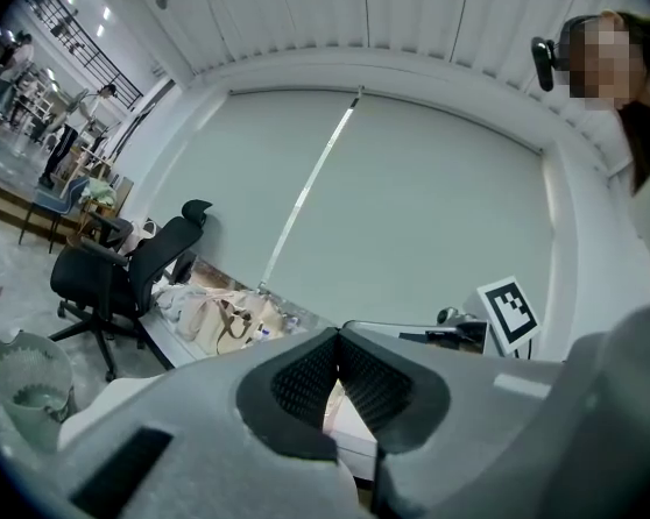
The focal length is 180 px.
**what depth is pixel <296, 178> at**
1089mm

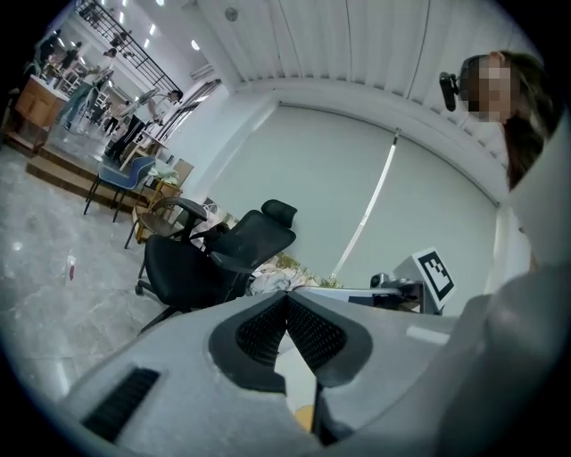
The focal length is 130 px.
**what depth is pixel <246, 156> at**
1589mm

